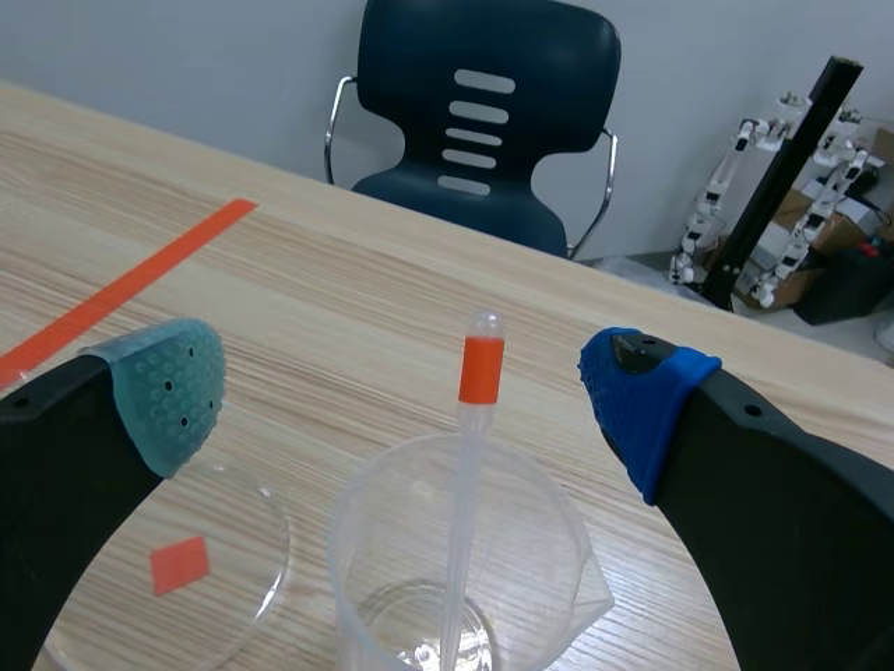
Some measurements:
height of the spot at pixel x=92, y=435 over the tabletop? Its height is 16.4 cm.
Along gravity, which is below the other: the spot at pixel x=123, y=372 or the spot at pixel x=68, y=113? It's the spot at pixel x=68, y=113.
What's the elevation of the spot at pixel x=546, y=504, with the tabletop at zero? It's 8.9 cm up.
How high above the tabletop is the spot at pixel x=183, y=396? Its height is 15.6 cm.
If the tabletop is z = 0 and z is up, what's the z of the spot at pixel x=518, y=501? Its height is 8.2 cm.
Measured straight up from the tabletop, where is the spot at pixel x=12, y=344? It's 0.0 cm up.
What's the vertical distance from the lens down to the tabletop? It's 24.0 cm up.
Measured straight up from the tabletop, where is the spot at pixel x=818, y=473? Its height is 19.0 cm.
